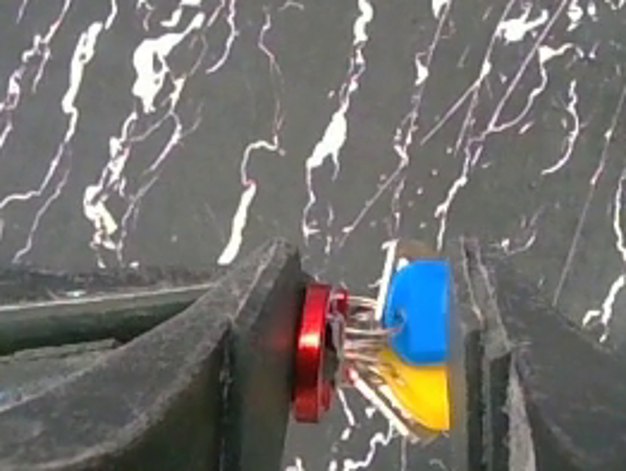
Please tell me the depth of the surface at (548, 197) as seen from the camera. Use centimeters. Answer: 37 centimeters
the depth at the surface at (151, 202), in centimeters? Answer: 49 centimeters
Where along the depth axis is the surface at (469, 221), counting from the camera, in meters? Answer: 0.39 meters
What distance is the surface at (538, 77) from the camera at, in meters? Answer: 0.38 meters
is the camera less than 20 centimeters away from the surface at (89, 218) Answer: no
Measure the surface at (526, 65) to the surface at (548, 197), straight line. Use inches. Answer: 2 inches
